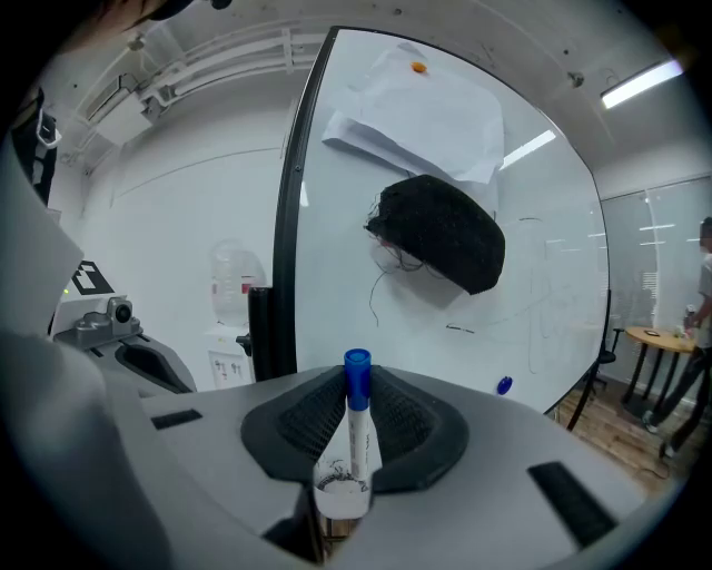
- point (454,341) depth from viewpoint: 6.5 inches.
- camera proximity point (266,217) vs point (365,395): Point (365,395).
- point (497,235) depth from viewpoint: 4.8 inches.
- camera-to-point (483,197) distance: 6.4 inches.
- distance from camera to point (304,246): 5.6 inches.
